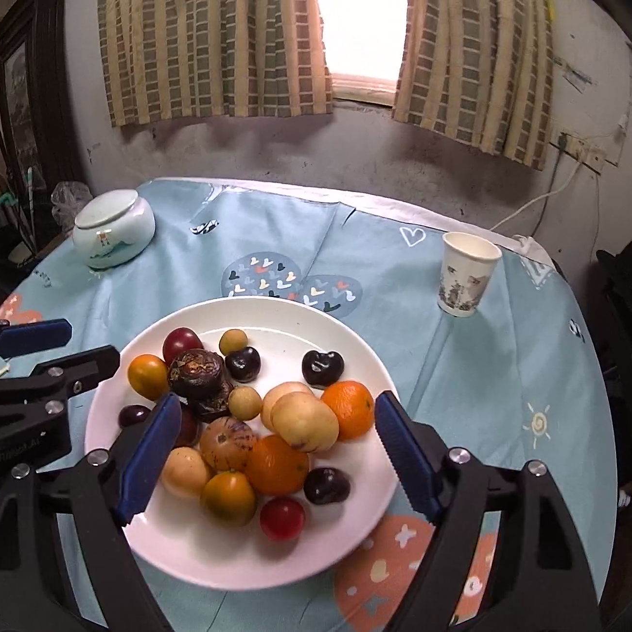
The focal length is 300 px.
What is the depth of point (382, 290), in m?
0.337
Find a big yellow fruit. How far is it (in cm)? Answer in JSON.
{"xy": [306, 421], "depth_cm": 17.3}
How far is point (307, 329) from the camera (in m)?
0.279
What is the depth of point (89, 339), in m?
0.295
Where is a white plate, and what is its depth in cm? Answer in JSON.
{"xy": [259, 304], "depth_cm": 29.2}
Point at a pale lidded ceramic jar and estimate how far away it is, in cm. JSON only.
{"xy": [114, 234], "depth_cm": 35.8}
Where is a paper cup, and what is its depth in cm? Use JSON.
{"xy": [468, 272], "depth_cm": 26.8}
